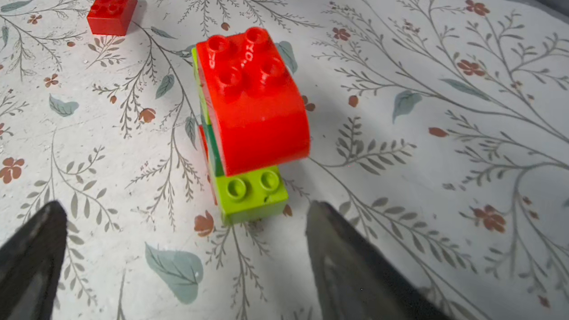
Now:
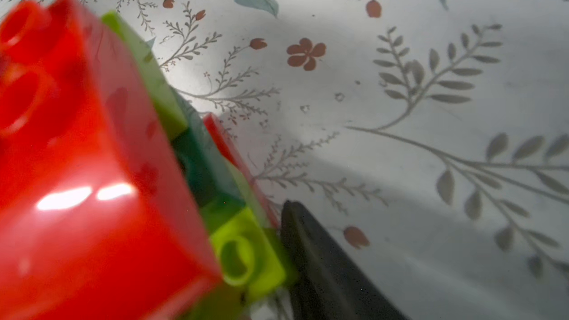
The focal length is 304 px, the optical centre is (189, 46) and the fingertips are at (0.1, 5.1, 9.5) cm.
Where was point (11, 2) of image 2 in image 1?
out of view
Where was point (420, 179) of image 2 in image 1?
[334, 199]
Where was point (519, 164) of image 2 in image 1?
[386, 215]
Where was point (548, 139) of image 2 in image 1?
[406, 211]
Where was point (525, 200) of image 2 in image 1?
[379, 231]
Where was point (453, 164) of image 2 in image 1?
[353, 200]
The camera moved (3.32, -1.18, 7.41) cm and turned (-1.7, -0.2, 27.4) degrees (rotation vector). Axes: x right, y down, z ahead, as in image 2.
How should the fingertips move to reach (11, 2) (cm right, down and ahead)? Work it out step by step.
Same point in image 1: out of view, so can't triangulate
Depth by eye: about 28.6 cm
Right of the camera: about -16.7 cm
Down from the camera: about -3.9 cm
Offset = (right, down, depth) - fingertips = (-16.7, -3.9, 28.6) - (0.1, 5.1, 9.5) = (-16.8, -9.0, 19.1) cm
Is that point where the fingertips would close? no
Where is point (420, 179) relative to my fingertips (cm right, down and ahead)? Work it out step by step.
Same point in image 1: (334, 199)
Lens distortion: small, but non-square pixels can throw off triangulation
Depth by eye: about 10.0 cm
Right of the camera: about 7.6 cm
Down from the camera: about 4.1 cm
Offset = (right, down, depth) - fingertips = (7.6, 4.1, 10.0) - (0.1, 5.1, 9.5) = (7.5, -1.0, 0.5) cm
Is that point where the fingertips would close? no
